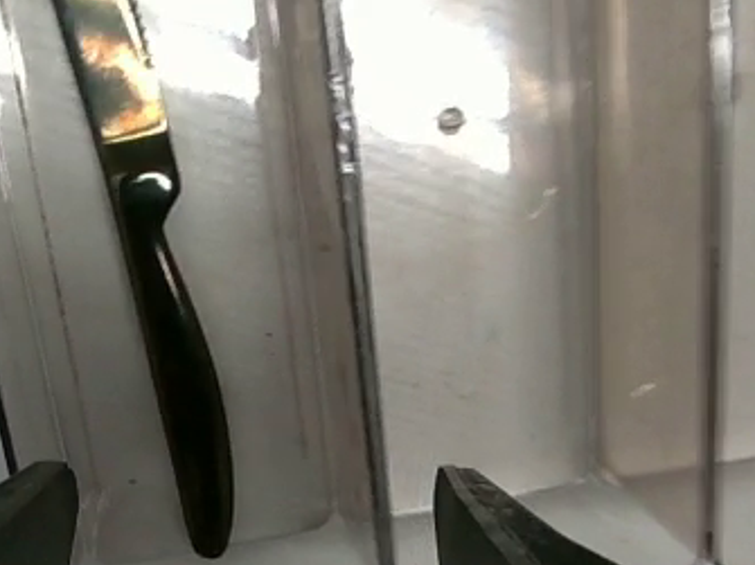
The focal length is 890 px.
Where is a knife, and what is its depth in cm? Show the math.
Position in the image: (98, 7)
Endpoints: (112, 199), (179, 181)
Apparent size = √((179 - 112)² + (199 - 181)²) = 69 px
True size ≈ 1.8 cm
Distance from the camera = focal length × true size / apparent size = 890 × 1.8 / 69 = 23.2 cm
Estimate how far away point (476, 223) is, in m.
0.243
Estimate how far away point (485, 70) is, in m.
0.232
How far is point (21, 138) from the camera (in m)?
0.221
